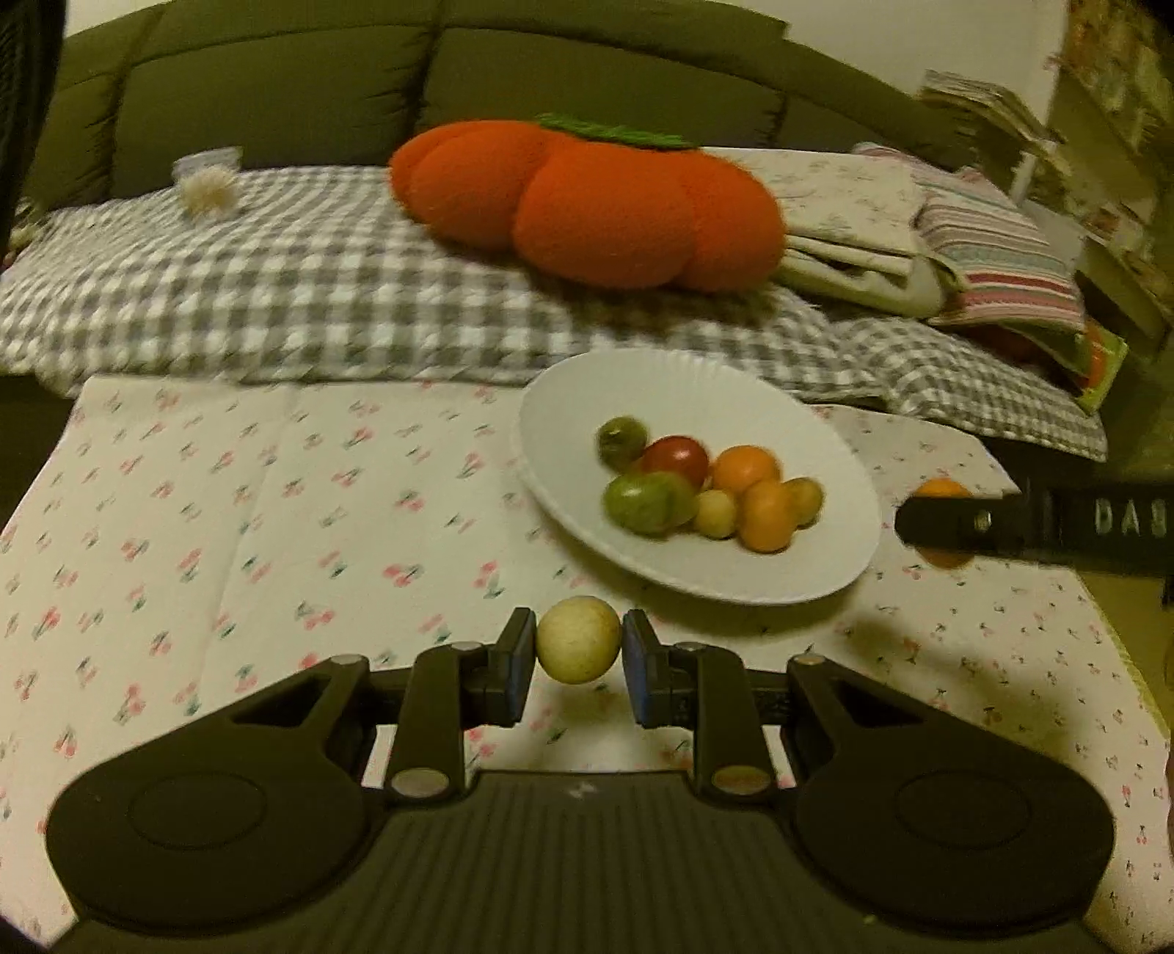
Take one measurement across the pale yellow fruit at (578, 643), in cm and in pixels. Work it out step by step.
Actual size ≈ 2.4 cm
Endpoints: (578, 596), (578, 683)
Size in pixels = 683 - 596 = 87 px
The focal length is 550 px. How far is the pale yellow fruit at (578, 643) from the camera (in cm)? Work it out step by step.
Depth = focal length · actual size / size in pixels = 550 · 2.4 / 87 = 15.2 cm
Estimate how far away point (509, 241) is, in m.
0.36
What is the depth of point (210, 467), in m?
0.27
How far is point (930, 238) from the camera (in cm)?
56.2
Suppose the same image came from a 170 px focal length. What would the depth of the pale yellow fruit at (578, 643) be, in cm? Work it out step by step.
Depth = focal length · actual size / size in pixels = 170 · 2.4 / 87 = 4.7 cm
